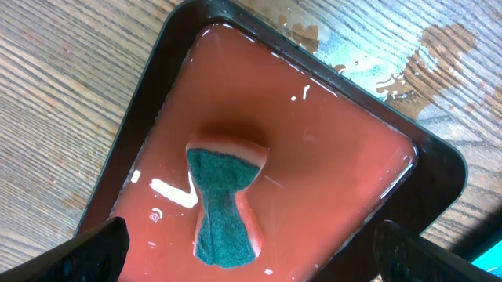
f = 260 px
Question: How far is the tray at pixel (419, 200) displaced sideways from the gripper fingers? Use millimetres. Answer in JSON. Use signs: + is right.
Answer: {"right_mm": 119}

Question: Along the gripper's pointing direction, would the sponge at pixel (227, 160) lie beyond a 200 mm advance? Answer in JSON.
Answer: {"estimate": false}

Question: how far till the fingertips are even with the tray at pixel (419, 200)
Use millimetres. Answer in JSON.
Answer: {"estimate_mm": 72}

